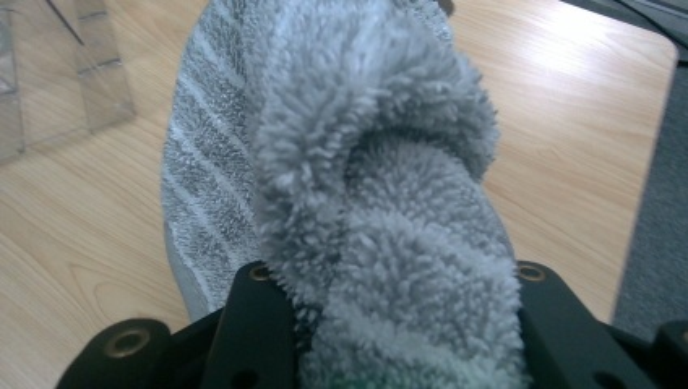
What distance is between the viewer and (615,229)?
0.919ft

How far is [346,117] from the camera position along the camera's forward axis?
0.224ft

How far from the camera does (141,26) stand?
37.8 centimetres

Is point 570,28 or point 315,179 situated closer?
point 315,179

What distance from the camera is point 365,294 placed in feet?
0.211

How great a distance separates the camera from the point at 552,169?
0.305m

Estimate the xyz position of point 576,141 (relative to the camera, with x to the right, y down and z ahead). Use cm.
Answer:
(21.1, -4.7, 31.7)

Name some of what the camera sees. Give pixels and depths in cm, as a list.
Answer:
- cloth [382,187]: 7.1 cm

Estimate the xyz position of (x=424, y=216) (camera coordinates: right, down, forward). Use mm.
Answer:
(16, 4, 69)

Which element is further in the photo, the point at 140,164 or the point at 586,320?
the point at 140,164

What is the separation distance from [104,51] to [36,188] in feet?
0.524

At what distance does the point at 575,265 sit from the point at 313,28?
11.07 inches

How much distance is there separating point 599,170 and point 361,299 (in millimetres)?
327

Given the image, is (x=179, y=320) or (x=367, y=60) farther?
(x=179, y=320)

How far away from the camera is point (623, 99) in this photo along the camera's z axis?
0.339m

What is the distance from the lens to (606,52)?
1.198 ft

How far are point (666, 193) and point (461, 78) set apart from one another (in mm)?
1302

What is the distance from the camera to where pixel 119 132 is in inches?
12.54
